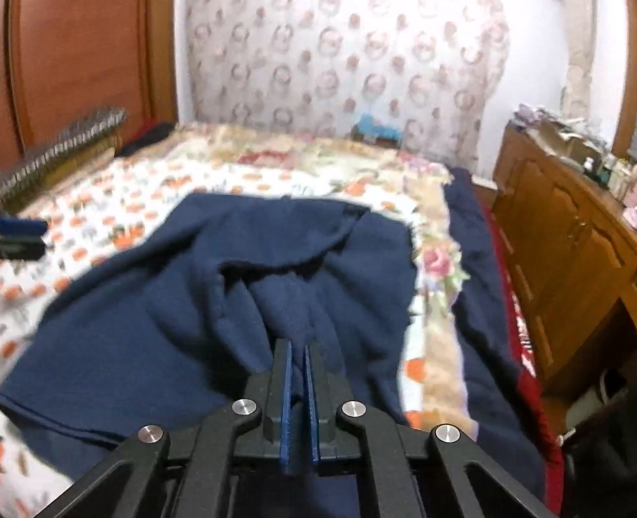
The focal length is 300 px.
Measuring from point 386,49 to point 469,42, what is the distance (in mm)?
573

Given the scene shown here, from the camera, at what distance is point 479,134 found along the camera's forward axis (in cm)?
176.1

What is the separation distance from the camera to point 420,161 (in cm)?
132.8

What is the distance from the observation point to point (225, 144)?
1331mm

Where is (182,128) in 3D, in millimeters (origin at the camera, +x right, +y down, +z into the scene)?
(-704, -696, 1377)

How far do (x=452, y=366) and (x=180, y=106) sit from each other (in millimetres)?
2556

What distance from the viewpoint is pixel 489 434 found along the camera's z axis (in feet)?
1.202

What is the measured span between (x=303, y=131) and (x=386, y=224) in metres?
2.044

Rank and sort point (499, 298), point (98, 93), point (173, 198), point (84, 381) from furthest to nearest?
point (98, 93)
point (499, 298)
point (173, 198)
point (84, 381)

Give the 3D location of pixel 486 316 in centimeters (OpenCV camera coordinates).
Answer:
(38.0, 12.5, 59.8)

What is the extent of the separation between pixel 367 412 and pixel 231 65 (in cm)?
239.0

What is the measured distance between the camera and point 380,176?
1.148 m

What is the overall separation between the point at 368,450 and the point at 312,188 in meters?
0.362

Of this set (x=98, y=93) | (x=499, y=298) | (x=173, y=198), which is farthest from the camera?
(x=98, y=93)

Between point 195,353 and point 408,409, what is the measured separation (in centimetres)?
13.6

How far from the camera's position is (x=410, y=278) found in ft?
0.662

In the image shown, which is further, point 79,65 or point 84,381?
point 79,65

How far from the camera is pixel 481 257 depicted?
77.5 centimetres

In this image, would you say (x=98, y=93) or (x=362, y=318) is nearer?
(x=362, y=318)

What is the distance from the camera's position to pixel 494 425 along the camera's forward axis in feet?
1.265

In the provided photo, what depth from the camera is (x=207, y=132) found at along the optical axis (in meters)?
1.351

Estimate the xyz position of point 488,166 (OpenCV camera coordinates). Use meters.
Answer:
(1.252, -0.676, 1.903)
